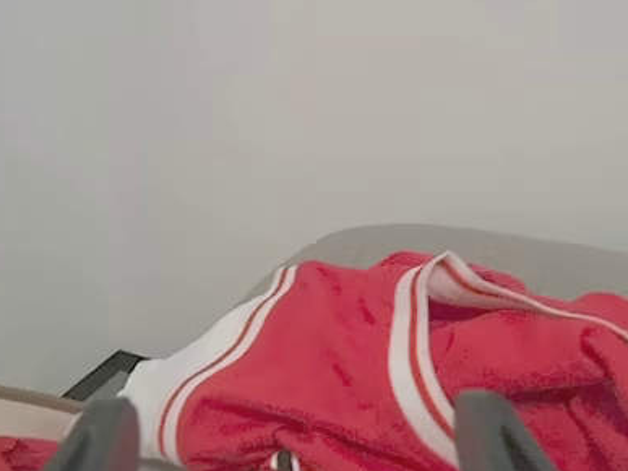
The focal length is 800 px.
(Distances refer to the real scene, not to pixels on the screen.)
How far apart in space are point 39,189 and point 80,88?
11.7 centimetres

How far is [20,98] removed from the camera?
79.0 cm

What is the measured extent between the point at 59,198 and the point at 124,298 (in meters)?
0.17

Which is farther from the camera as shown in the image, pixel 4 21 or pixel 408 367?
pixel 4 21

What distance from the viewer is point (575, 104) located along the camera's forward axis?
2.073 ft

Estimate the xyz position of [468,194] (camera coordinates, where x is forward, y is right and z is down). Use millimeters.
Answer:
(705, 135, -35)

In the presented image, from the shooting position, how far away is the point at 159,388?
0.34 metres

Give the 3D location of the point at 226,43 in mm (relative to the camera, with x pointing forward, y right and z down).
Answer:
(759, -82, -179)

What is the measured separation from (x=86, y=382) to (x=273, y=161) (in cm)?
40.3

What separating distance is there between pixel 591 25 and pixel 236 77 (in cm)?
32.6

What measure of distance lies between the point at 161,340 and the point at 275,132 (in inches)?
13.53

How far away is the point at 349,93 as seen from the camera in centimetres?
71.8

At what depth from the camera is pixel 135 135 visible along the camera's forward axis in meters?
0.86

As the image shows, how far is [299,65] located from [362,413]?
48.7cm

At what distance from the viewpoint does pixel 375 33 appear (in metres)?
0.69

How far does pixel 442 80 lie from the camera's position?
67.4 cm

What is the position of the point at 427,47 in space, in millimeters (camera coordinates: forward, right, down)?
(667, 93, -153)

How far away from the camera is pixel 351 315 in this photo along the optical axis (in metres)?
0.34

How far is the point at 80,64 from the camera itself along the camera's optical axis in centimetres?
85.2

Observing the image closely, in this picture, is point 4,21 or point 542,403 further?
point 4,21
